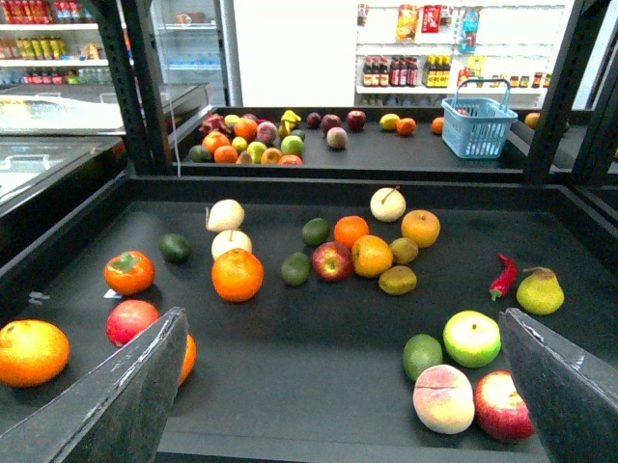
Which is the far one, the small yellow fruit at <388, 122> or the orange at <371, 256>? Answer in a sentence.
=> The farther one is the small yellow fruit.
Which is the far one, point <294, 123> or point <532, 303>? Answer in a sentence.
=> The farther one is point <294, 123>.
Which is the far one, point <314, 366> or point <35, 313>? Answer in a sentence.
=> The farther one is point <35, 313>.
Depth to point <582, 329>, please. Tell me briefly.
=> 25.8 in from the camera.
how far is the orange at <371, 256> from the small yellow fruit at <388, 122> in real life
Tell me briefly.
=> Around 42.6 in.
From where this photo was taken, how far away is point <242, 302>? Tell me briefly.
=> Somewhere near 28.4 in.
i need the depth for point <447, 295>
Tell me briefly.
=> Estimated at 29.0 in.
